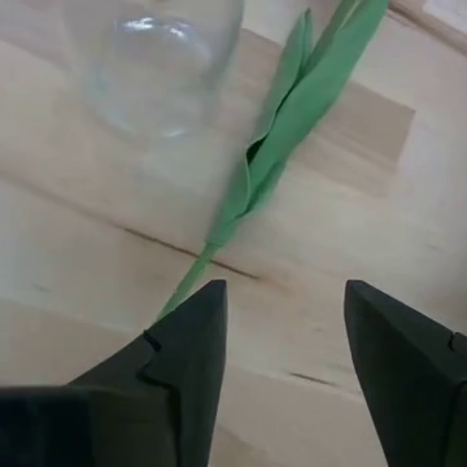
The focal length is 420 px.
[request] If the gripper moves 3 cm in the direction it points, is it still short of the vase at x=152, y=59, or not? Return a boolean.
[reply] True
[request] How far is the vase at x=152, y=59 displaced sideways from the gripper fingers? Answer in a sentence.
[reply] Laterally, the vase at x=152, y=59 lies away from the gripper tips by 5.1 cm to the left.
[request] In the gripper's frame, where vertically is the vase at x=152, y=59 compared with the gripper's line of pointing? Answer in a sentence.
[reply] The TCP, moving up or down in the tool frame to center on the vase at x=152, y=59, needs to go 6.1 cm up.
